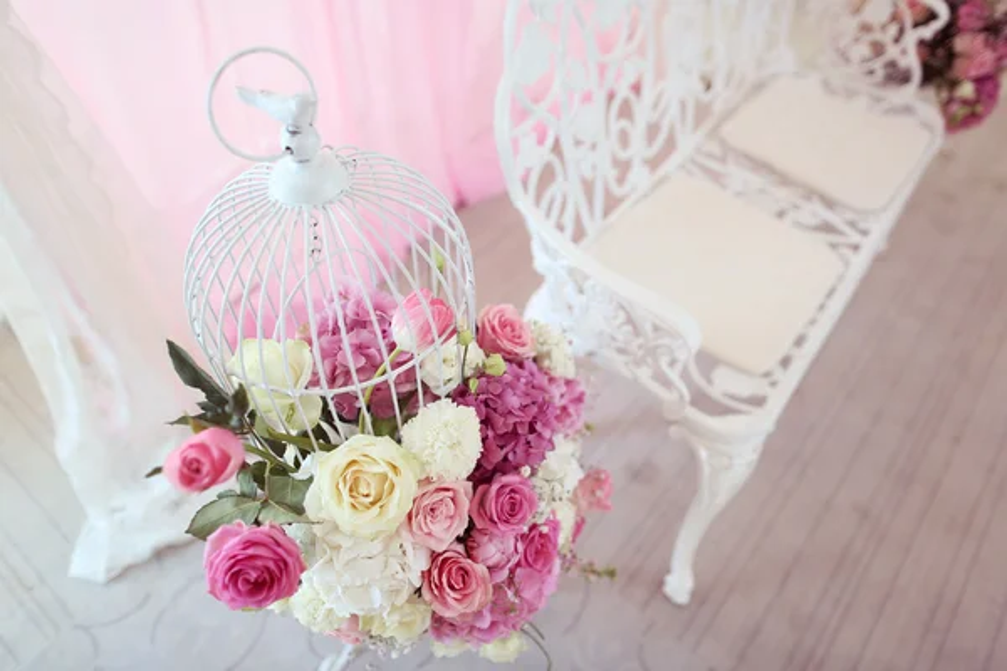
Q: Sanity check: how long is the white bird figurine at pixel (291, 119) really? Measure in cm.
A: 7.4
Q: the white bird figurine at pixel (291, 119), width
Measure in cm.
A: 3.6
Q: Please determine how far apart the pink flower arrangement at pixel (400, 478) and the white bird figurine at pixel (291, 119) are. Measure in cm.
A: 28.5
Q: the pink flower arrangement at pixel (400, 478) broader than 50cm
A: No.
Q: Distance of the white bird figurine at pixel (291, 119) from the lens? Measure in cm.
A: 77.8
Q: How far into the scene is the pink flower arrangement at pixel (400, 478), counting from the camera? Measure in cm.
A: 82.8
